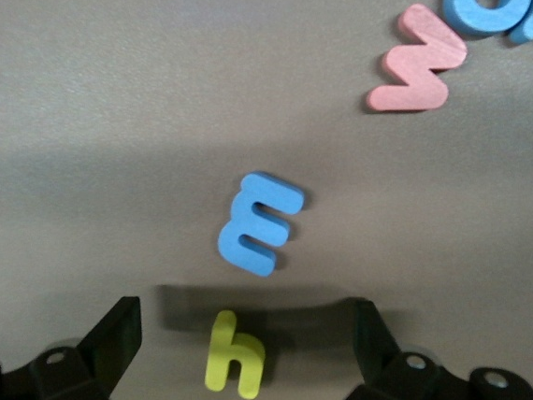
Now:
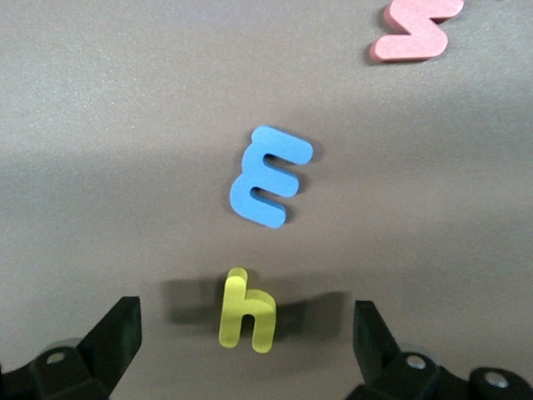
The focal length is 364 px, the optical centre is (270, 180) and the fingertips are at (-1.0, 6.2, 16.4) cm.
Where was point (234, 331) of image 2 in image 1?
[220, 375]
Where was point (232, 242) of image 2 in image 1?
[221, 285]
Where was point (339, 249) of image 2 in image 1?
[331, 298]
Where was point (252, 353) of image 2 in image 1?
[238, 398]
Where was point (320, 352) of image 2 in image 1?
out of view
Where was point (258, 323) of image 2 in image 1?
[245, 370]
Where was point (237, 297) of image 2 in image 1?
[224, 341]
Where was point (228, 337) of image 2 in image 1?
[214, 381]
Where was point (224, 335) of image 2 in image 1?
[211, 377]
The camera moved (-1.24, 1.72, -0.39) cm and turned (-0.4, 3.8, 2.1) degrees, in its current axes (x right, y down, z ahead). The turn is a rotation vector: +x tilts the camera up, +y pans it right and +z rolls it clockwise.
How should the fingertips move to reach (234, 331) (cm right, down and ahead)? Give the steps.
Same point in image 1: (220, 375)
Lens distortion: small
Without the rotation = (220, 375) rotated by (0.4, -3.8, -2.1) degrees = (203, 376)
Parallax in y = 376 - 331 = 45 px
Pixels from centre = 376 - 180 = 196 px
Depth = (focal length * move down - pixels from centre * move ahead) / parallax = (364 * 1.72 - 196 * (-0.39)) / 45 = (626.08 - (-76.44)) / 45 = 702.52 / 45 = 15.6 cm
Right of the camera = (x - centre x) * depth / focal length = (234 - 270) * 15.6 / 364 = -1.5 cm
Down from the camera = (y - centre y) * depth / focal length = (331 - 180) * 15.6 / 364 = 6.5 cm
Offset = (right, down, depth) - fingertips = (-1.5, 6.5, 15.6) - (-1.0, 6.2, 16.4) = (-0.5, 0.3, -0.8) cm
If I closed now, would that point be between the fingertips? yes
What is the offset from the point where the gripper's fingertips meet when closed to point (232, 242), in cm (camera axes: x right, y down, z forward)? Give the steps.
Same point in image 1: (221, 285)
Lens distortion: small
Without the rotation = (221, 285) rotated by (0.4, -3.8, -2.1) degrees = (200, 286)
Parallax in y = 286 - 242 = 44 px
Pixels from centre = 286 - 180 = 106 px
Depth = (focal length * move down - pixels from centre * move ahead) / parallax = (364 * 1.72 - 106 * (-0.39)) / 44 = (626.08 - (-41.34)) / 44 = 667.42 / 44 = 15.2 cm
Right of the camera = (x - centre x) * depth / focal length = (232 - 270) * 15.2 / 364 = -1.6 cm
Down from the camera = (y - centre y) * depth / focal length = (242 - 180) * 15.2 / 364 = 2.6 cm
Offset = (right, down, depth) - fingertips = (-1.6, 2.6, 15.2) - (-1.0, 6.2, 16.4) = (-0.6, -3.6, -1.2) cm
If I closed now, would that point be between the fingertips? no
